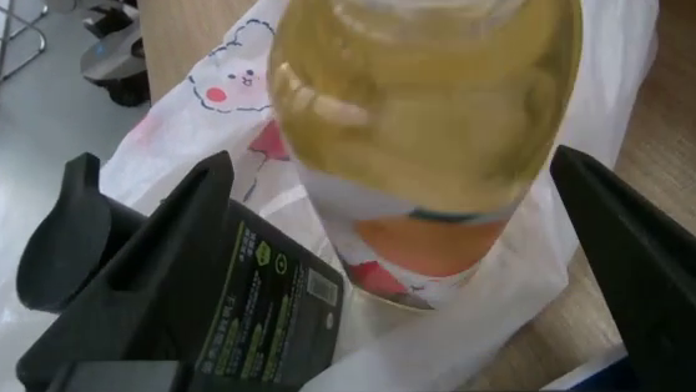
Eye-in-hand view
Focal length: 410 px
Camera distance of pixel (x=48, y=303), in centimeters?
Approximately 10 cm
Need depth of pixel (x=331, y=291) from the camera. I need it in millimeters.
Approximately 189 mm
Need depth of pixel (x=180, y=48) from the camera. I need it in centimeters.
Approximately 39 cm
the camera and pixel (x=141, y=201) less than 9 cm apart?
No
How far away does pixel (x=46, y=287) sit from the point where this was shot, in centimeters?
Approximately 10 cm
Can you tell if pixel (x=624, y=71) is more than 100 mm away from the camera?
Yes
